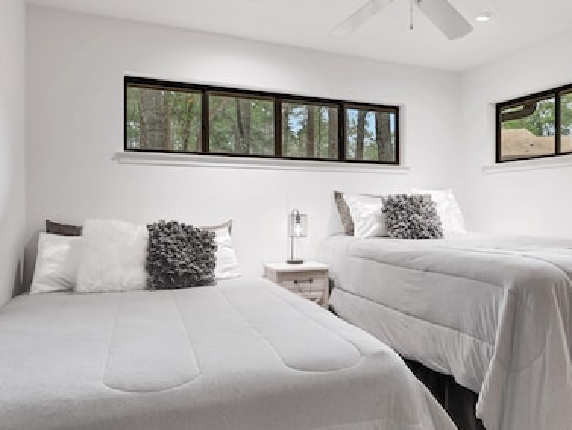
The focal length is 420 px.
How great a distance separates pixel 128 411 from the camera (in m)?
1.05

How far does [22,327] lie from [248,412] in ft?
3.53

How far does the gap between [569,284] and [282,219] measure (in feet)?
7.31

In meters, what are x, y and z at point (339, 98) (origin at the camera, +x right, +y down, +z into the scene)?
(0.48, -1.04, 3.77)

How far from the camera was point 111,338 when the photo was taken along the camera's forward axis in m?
1.51

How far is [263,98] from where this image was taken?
141 inches

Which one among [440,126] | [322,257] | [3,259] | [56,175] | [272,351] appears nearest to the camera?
[272,351]

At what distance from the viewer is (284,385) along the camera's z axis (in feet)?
3.85

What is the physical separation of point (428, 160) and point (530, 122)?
0.93m

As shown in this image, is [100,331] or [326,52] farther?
[326,52]

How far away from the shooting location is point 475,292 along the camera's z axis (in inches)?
74.9

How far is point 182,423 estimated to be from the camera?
1.06 metres

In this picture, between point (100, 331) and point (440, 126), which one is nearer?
point (100, 331)

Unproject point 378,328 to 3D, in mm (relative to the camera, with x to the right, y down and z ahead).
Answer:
(586, 715, 2632)

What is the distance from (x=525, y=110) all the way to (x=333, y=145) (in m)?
1.75

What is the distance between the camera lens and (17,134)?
2.69 meters

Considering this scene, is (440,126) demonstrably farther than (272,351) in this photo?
Yes

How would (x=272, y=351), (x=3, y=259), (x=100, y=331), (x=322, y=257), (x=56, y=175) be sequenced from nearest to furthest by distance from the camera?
1. (x=272, y=351)
2. (x=100, y=331)
3. (x=3, y=259)
4. (x=56, y=175)
5. (x=322, y=257)

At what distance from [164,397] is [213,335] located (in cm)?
41

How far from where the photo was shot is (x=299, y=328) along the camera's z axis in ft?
5.07

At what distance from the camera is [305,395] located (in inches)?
46.1

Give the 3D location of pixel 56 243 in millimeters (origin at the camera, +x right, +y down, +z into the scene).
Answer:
(-1331, 170, 2535)

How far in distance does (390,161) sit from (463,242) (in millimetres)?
1410
